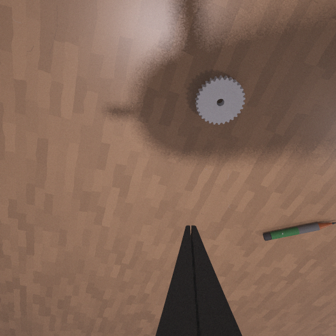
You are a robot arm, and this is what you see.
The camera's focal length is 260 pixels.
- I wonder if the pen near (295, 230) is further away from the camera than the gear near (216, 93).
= yes
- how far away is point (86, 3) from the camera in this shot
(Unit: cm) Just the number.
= 21.3
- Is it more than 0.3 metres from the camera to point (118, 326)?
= yes
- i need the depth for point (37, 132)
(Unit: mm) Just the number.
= 281
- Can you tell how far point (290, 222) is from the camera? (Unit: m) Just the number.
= 0.370
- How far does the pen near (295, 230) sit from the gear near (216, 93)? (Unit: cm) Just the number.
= 23.7
